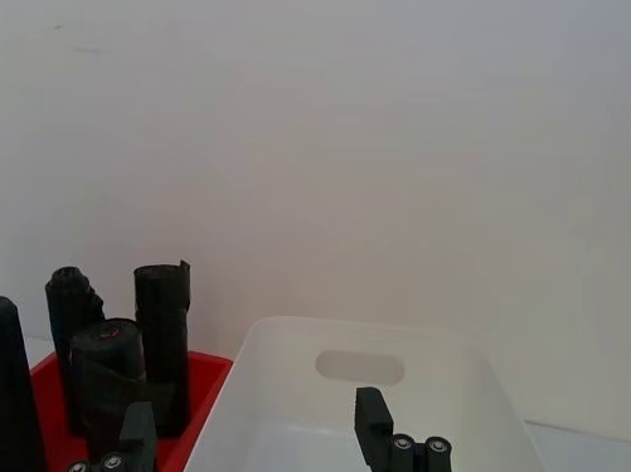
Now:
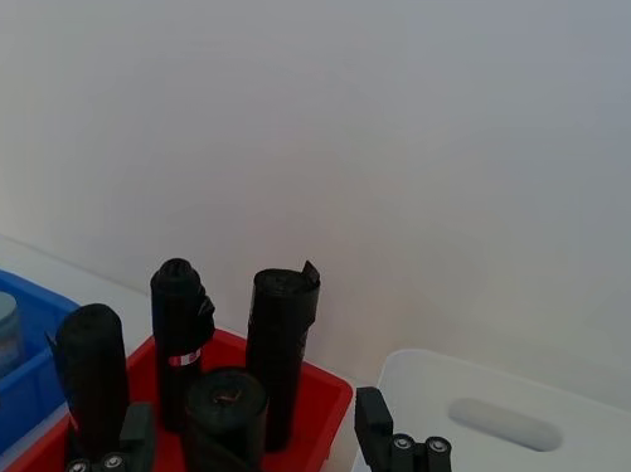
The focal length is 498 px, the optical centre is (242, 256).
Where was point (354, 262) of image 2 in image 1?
[227, 266]
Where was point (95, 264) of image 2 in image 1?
hidden
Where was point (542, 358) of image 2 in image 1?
[385, 316]
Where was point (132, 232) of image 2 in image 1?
[34, 279]
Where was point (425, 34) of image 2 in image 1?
[242, 75]
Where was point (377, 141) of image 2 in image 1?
[225, 160]
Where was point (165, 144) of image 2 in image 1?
[56, 192]
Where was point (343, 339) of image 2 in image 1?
[231, 339]
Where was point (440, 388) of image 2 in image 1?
[304, 346]
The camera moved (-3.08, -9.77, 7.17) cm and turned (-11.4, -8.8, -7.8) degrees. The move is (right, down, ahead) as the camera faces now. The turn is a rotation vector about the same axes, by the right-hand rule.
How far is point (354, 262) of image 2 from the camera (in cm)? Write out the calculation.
Match in image 1: (227, 266)
Lens distortion: small
Corrected for the turn = (227, 266) rotated by (11.4, 8.8, 7.8) degrees = (310, 169)
Disparity in y = 169 - 262 = -93 px
Pixels from centre = 169 - 256 = -87 px
Depth = (focal length · move down - pixels from centre · move ahead) / disparity = (498 · (-9.77) - (-87) · 7.17) / (-93) = (-4865.46 - (-623.79)) / (-93) = -4241.67 / (-93) = 45.6 cm
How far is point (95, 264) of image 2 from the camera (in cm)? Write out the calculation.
Match in image 1: hidden, so can't triangulate
Estimated depth ≈ 62.6 cm
